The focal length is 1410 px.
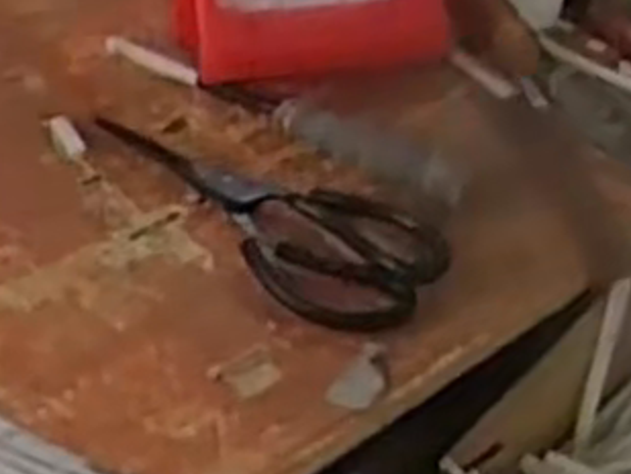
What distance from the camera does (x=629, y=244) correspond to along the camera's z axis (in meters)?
0.788

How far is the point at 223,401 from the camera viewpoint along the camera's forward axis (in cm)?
66.9

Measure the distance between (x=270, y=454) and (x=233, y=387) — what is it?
4.7 centimetres

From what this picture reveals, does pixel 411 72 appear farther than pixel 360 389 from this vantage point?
Yes

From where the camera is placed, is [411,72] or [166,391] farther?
[411,72]

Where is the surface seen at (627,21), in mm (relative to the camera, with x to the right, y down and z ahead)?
(204, -141, 939)

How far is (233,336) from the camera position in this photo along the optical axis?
2.315 ft

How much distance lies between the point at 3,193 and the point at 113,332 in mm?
133

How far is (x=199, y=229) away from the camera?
76.9cm

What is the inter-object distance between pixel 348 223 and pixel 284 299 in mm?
65

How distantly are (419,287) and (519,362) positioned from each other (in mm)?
65

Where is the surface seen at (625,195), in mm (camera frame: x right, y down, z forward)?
(173, -23, 802)

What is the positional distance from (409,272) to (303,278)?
58 millimetres

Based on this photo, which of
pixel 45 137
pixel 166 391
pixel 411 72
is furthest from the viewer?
pixel 411 72

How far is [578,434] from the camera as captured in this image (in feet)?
2.686

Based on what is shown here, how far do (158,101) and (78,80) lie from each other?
56 millimetres

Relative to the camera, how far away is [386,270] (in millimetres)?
733

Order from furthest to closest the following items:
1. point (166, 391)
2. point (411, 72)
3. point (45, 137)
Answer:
point (411, 72) > point (45, 137) > point (166, 391)

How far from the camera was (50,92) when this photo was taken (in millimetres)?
864

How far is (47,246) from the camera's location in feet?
2.492

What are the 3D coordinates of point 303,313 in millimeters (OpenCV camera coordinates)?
(-6, 39, 716)

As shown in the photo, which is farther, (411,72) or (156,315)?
(411,72)

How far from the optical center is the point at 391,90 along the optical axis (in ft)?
2.952
